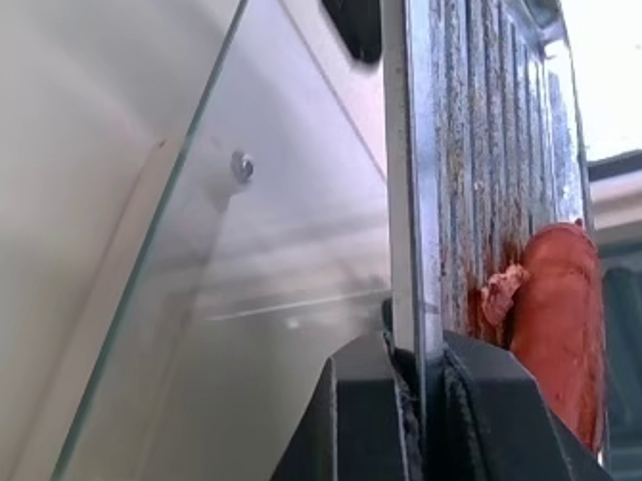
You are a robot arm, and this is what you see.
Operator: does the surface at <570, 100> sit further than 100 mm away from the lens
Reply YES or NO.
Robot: YES
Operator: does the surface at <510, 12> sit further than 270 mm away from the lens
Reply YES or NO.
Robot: NO
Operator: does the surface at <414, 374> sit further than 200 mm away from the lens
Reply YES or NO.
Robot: NO
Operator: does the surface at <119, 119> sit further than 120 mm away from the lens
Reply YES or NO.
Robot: YES
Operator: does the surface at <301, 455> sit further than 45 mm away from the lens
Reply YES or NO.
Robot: YES
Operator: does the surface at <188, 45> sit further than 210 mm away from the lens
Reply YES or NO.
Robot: YES
